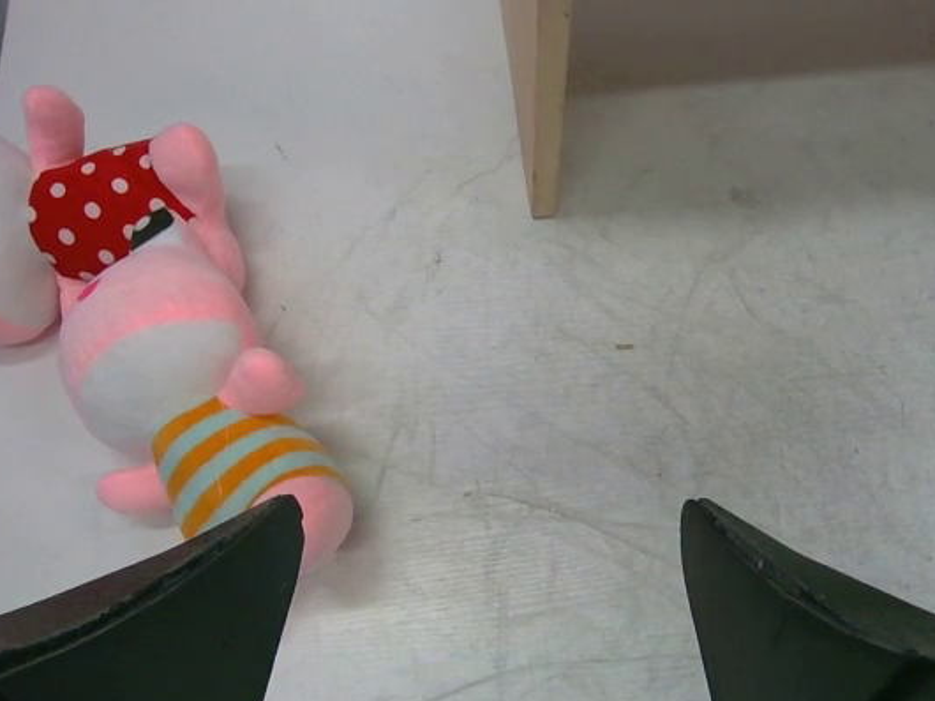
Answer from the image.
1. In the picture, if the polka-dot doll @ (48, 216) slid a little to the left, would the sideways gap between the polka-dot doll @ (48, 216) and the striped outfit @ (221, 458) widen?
yes
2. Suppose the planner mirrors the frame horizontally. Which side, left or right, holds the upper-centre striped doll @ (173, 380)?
right
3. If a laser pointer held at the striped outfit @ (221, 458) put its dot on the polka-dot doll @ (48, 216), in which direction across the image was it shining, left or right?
left
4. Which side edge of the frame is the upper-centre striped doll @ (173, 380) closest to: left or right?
left
